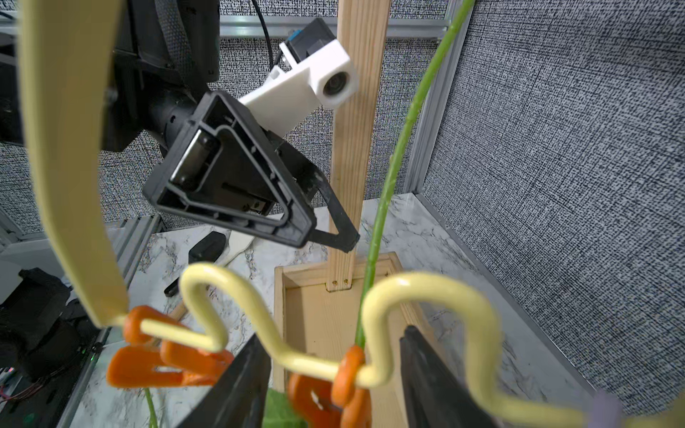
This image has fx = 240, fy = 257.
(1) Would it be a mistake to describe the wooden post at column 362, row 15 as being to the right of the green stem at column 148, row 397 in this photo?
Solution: No.
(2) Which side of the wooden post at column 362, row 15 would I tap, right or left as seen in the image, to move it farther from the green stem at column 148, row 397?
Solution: Left.
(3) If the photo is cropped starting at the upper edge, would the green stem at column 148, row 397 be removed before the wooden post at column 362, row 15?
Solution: No.
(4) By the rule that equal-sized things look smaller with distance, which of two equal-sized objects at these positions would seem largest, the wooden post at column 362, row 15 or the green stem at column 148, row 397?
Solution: The wooden post.
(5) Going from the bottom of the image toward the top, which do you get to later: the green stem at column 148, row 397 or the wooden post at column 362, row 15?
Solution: The wooden post.
